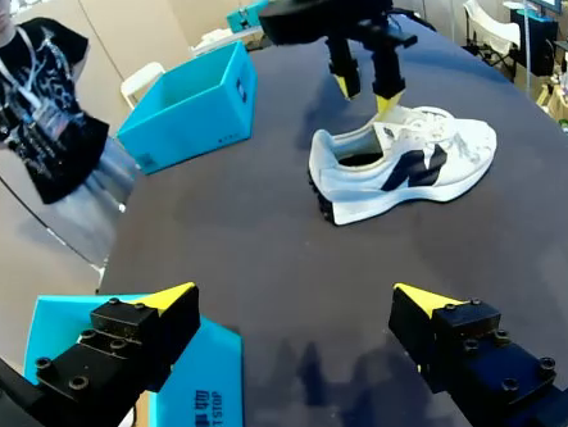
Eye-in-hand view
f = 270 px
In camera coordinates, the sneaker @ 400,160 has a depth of 29 cm.
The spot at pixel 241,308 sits 34 cm from the camera.
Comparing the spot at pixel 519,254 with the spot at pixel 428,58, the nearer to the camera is the spot at pixel 519,254.
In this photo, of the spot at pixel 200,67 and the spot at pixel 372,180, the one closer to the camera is the spot at pixel 372,180.
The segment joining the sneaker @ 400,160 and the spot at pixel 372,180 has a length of 4 cm.
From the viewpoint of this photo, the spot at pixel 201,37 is 217 cm away.
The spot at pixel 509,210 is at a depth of 28 cm.
